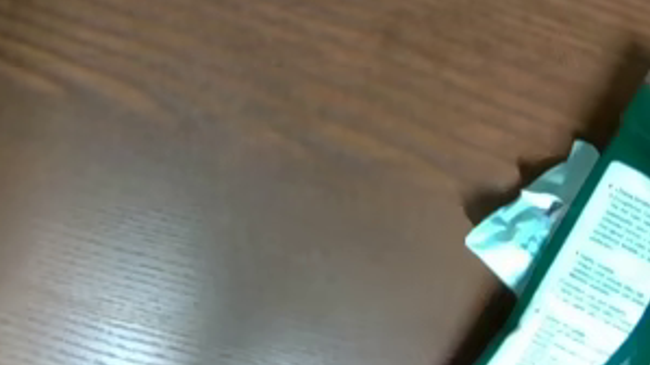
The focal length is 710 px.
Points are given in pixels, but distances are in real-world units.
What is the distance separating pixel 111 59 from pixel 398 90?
5.91 inches

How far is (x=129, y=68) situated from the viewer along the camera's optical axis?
0.359 m

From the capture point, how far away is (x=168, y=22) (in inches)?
14.09

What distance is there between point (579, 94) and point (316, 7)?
0.481ft

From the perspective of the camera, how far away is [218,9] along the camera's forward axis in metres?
0.359

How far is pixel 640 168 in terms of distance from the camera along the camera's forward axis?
0.347 metres

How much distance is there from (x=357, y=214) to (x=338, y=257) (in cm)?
2.6

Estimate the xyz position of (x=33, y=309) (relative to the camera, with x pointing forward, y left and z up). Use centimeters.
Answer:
(37.5, 16.0, -7.0)

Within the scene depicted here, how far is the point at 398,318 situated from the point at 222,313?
9.7 centimetres

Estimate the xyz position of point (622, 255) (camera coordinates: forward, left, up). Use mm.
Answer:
(351, -143, -35)

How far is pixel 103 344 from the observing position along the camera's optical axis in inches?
15.00

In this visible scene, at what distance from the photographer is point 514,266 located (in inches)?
14.60

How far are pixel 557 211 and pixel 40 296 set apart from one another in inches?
10.88

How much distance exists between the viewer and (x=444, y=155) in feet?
1.251

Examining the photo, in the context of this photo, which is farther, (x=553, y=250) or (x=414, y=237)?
(x=414, y=237)

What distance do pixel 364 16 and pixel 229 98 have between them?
0.268 ft

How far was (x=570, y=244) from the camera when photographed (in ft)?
1.151

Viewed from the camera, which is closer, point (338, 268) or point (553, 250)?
point (553, 250)

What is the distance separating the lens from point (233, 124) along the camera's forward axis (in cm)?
36.9

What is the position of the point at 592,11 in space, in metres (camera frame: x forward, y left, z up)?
(0.377, -0.138, 0.089)

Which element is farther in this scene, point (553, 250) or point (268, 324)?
point (268, 324)
